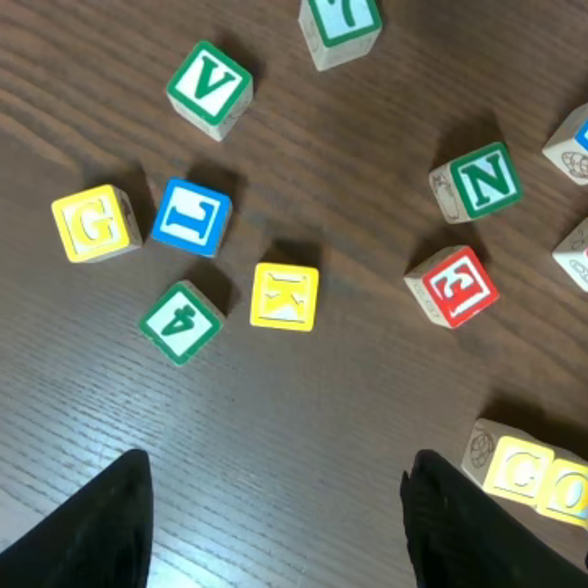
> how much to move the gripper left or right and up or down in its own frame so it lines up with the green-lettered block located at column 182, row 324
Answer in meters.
0.043 meters to the left and 0.051 meters down
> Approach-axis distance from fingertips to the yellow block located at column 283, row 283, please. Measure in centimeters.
15.7 centimeters
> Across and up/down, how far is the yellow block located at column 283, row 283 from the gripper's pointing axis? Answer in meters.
0.004 meters to the right and 0.034 meters down
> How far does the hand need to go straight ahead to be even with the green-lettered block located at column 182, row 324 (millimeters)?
148 millimeters
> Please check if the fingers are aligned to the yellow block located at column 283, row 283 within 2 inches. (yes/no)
Yes
